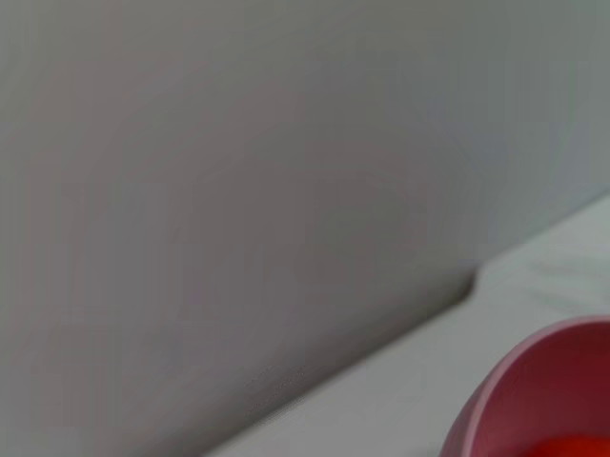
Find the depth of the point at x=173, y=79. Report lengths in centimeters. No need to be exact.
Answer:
about 27 centimeters
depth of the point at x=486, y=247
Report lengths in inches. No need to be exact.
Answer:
about 20 inches
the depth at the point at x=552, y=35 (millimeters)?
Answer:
about 435 millimeters
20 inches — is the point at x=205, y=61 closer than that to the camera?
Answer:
yes
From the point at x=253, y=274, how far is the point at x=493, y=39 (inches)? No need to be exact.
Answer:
about 9 inches
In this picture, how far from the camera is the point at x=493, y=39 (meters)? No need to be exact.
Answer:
about 0.40 meters
